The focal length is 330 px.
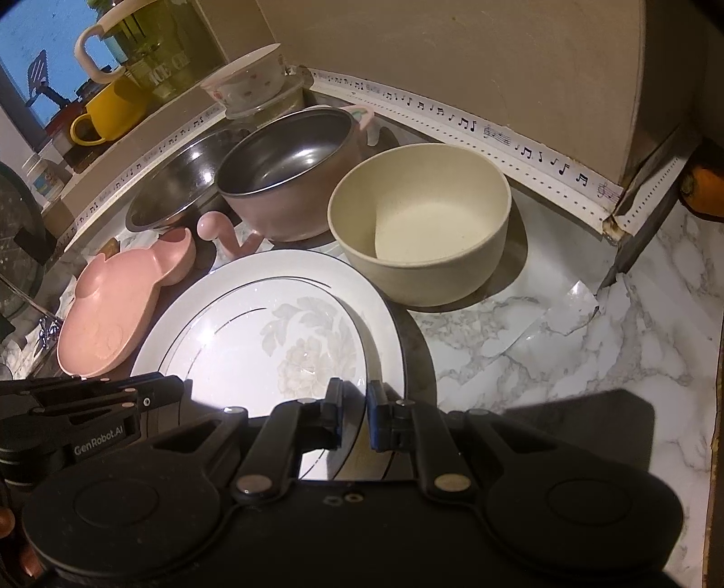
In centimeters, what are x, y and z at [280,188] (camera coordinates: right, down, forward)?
(-4.8, -7.8, 20.9)

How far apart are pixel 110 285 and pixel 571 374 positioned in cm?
46.5

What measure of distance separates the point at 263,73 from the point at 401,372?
35.3cm

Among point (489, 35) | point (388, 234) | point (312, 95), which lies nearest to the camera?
point (489, 35)

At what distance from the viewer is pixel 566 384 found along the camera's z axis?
15.6 centimetres

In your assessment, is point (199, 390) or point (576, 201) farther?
point (199, 390)

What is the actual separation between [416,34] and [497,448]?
0.818ft

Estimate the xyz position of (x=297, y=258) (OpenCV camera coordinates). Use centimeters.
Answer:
(-3.3, -3.0, 19.9)

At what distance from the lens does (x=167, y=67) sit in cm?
31.8

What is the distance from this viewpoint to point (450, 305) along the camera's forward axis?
204mm

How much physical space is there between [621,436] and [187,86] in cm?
58.9

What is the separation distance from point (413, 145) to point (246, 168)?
15.3 cm

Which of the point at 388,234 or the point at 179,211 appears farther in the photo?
the point at 179,211

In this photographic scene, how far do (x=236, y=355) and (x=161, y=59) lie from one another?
42.7 cm

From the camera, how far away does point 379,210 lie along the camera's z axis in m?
0.240

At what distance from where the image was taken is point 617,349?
153 mm

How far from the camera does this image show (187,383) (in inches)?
7.73

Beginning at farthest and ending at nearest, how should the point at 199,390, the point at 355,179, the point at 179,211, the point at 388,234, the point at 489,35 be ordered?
the point at 179,211 → the point at 388,234 → the point at 355,179 → the point at 199,390 → the point at 489,35

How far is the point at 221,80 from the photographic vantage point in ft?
0.954

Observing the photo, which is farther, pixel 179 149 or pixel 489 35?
pixel 179 149

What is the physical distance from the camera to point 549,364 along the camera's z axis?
16.5cm

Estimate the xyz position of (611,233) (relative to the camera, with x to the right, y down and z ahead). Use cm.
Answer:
(13.6, -3.9, 13.6)

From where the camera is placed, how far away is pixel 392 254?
23.6 centimetres
